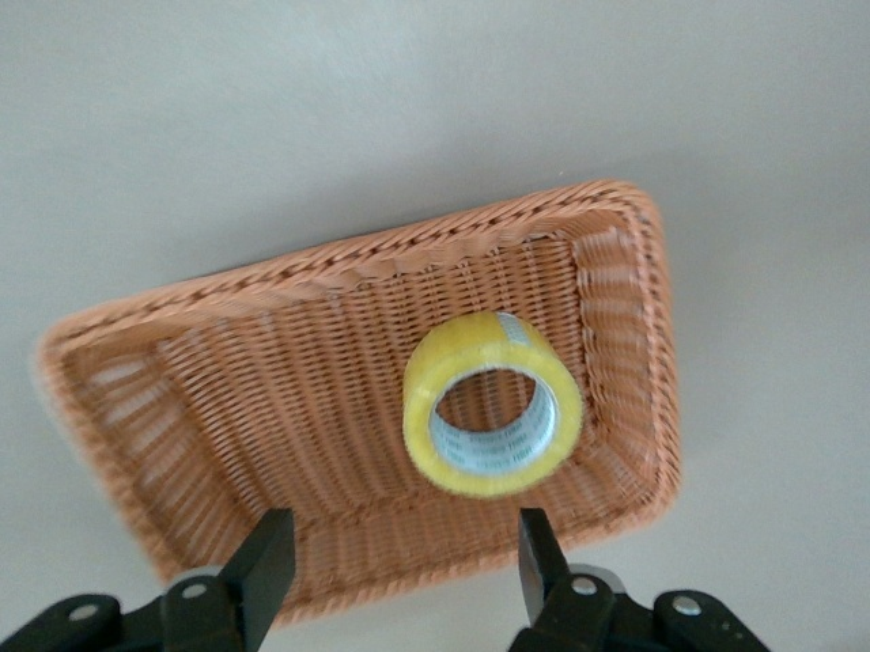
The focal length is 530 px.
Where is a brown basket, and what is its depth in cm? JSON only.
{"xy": [224, 397], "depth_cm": 35.4}
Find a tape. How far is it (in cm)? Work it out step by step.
Position in the image: (496, 462)
Edge pixels: (493, 313), (493, 496)
Span in pixels = 496 - 313 = 183 px
Real span ~ 11.9 cm
Depth = focal length * real span / span in pixels = 530 * 11.9 / 183 = 34.5 cm
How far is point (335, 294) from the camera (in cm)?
33.8
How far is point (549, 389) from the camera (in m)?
0.317
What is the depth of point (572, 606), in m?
0.104
